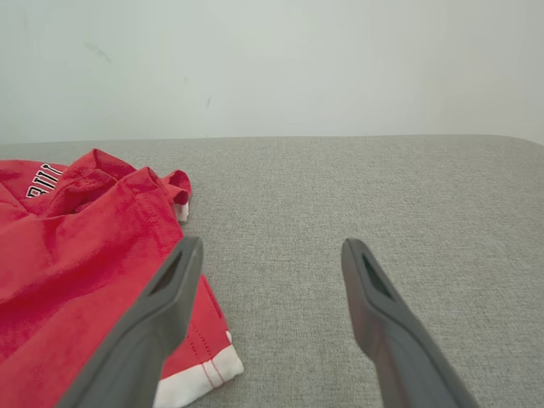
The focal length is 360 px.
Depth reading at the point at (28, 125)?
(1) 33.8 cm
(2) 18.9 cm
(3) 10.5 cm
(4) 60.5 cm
(4)

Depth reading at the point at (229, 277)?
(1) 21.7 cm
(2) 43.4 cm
(1)

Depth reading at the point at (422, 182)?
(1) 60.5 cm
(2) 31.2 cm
(2)

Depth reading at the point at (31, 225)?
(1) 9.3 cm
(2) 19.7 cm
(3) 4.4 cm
(2)

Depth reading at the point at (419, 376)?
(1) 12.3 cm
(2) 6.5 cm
(2)

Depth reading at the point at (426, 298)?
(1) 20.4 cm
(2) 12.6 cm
(1)

